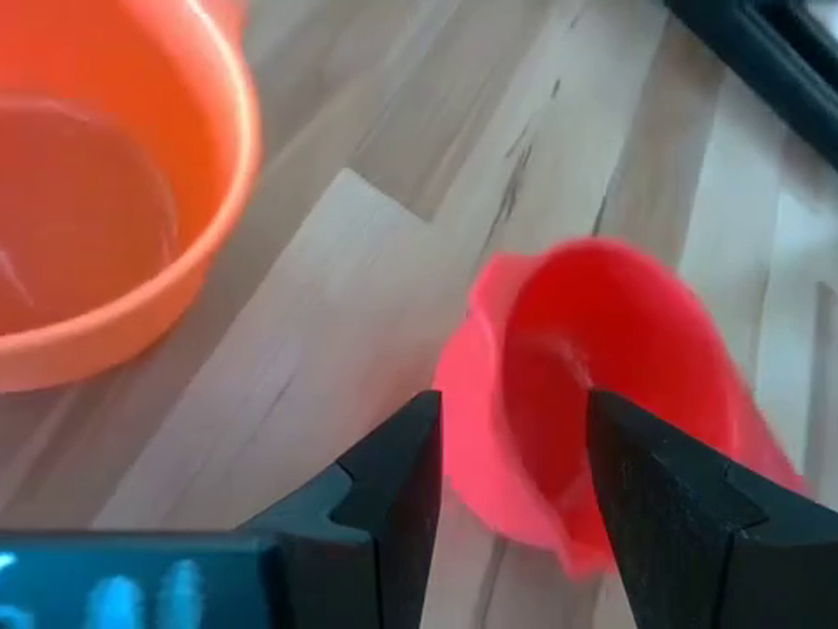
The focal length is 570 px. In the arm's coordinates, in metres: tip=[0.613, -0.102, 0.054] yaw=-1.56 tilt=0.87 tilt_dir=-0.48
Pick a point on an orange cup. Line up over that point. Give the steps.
Orange cup: pixel (84, 119)
Going straight down, the gripper lands at: (408, 459)
Offset right in the picture: about -0.091 m
Offset up in the picture: about 0.074 m
Picture right, in the arm's axes = (cos(yaw), sin(yaw)) = (cos(-1.56), sin(-1.56)) = (0.011, -1.000)
Picture up, in the arm's axes = (-sin(yaw), cos(yaw)) = (1.000, 0.011)
Move = offset right * picture right + offset up * picture up = -0.091 * (0.011, -1.000) + 0.074 * (1.000, 0.011) = (0.073, 0.092) m
Goal = tip + move = (0.613, -0.102) + (0.073, 0.092) = (0.686, -0.010) m
Length of the move = sqrt(0.073^2 + 0.092^2) = 0.117 m
Lined up before moving (within 0.02 m)? 0.117 >= 0.02, so no
